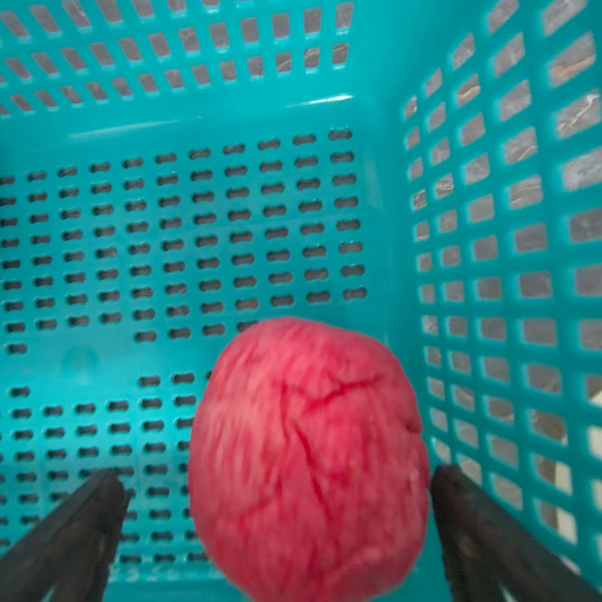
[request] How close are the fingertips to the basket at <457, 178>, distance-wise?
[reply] 4.0 inches
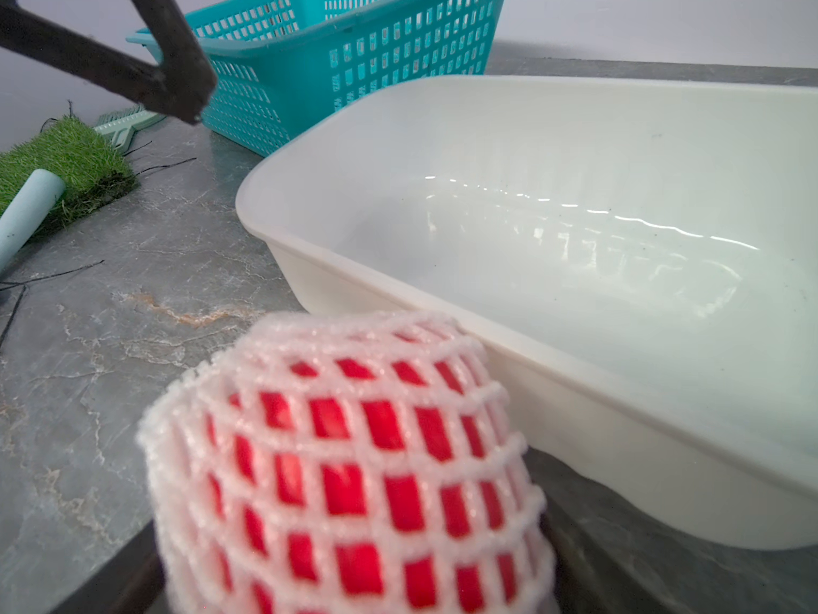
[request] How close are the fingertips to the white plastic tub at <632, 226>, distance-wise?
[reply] 7.3 inches
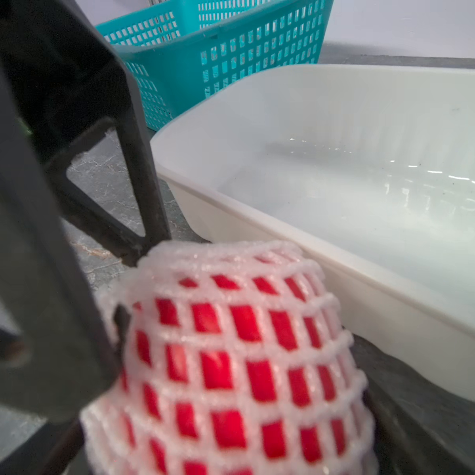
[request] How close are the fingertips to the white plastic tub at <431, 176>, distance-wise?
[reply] 7.2 inches
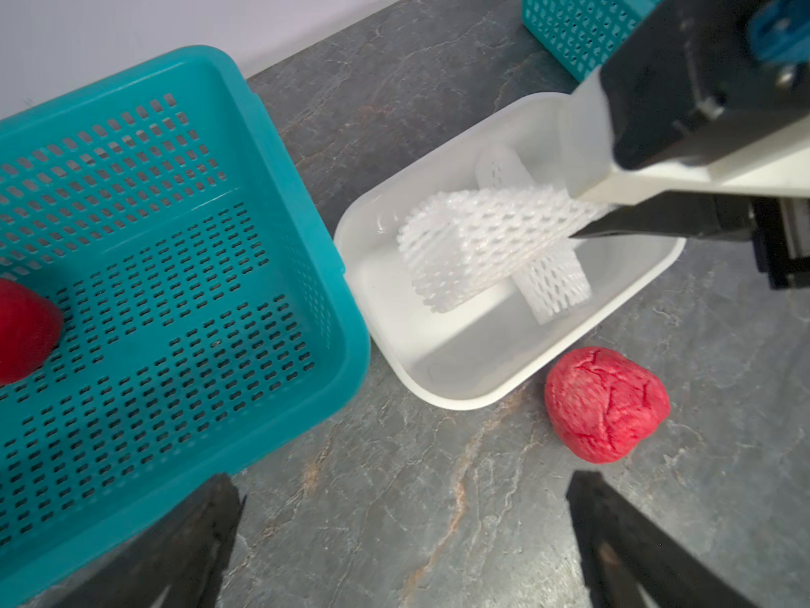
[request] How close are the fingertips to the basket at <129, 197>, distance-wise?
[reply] 12.7 inches
